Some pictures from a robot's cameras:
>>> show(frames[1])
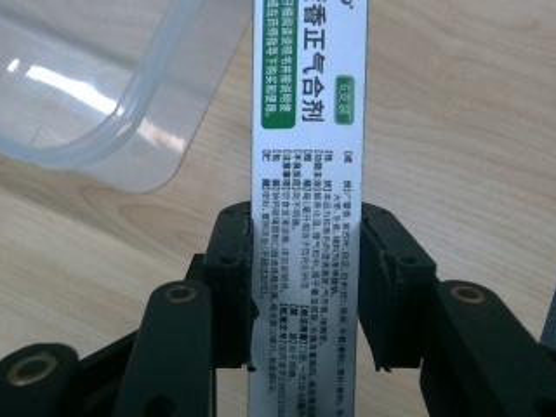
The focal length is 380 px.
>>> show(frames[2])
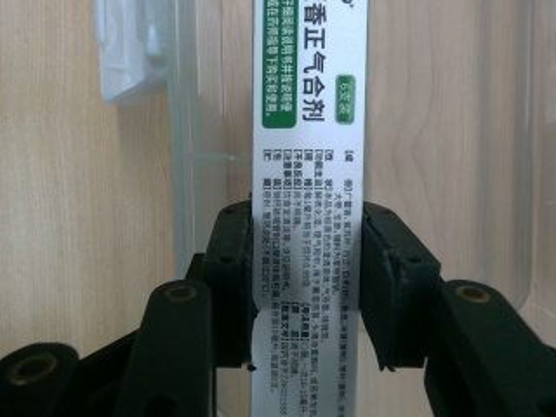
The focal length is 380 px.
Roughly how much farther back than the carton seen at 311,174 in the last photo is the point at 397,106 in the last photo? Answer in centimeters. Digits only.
12.0
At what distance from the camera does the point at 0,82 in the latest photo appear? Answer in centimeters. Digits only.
19.8
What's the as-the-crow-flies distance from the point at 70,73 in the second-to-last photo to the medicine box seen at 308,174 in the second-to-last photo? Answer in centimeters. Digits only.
22.2
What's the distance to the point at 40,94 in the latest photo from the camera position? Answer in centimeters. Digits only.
20.0
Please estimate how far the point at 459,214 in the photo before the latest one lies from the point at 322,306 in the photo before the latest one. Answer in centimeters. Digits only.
17.9
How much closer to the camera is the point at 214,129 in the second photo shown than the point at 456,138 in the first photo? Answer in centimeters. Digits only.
3.9
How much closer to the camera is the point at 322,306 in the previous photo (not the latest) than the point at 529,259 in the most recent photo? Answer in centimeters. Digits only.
12.7
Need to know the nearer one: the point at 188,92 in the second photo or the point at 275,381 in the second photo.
point at 275,381 in the second photo
